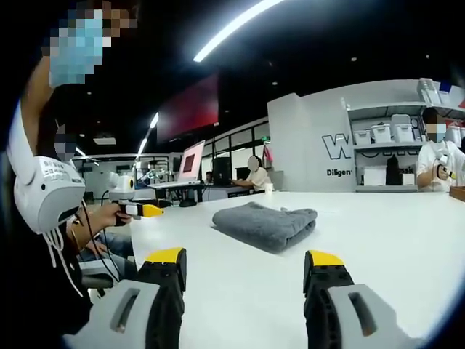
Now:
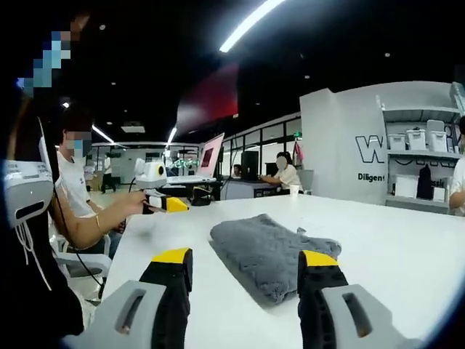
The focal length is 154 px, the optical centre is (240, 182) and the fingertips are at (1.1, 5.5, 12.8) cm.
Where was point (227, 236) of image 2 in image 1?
[228, 218]
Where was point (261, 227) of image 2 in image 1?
[253, 210]
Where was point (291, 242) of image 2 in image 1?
[280, 215]
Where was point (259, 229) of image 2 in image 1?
[252, 211]
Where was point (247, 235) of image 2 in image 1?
[245, 214]
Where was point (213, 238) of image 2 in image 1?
[216, 223]
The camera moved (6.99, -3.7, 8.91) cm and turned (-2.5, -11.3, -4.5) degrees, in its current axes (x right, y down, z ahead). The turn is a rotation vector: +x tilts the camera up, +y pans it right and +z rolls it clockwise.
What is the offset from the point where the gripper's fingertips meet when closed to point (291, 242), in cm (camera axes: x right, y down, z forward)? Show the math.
Match in image 1: (280, 215)
Lens distortion: too large to triangulate
Estimated depth ≈ 27.0 cm
Right of the camera ≈ 9.9 cm
Down from the camera ≈ 11.6 cm
From the fingertips = (right, down, depth) - fingertips = (9.9, 11.6, 27.0) - (1.1, 5.5, 12.8) = (8.8, 6.1, 14.2) cm
Between the fingers? no
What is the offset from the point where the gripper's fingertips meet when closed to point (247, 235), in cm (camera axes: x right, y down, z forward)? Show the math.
Match in image 1: (245, 214)
Lens distortion: small
Without the rotation = (245, 214) rotated by (2.5, 11.3, 4.5) degrees = (273, 209)
Parallax in x = 273 - 247 = 26 px
Pixels from centre = 273 - 240 = 33 px
Depth = (focal length * move right - pixels from centre * move ahead) / parallax = (154 * 6.99 - 33 * 8.91) / 26 = (1076.46 - 294.03) / 26 = 782.43 / 26 = 30.1 cm
Right of the camera ≈ 1.4 cm
Down from the camera ≈ 10.8 cm
From the fingertips = (right, down, depth) - fingertips = (1.4, 10.8, 30.1) - (1.1, 5.5, 12.8) = (0.3, 5.3, 17.3) cm
Between the fingers? no
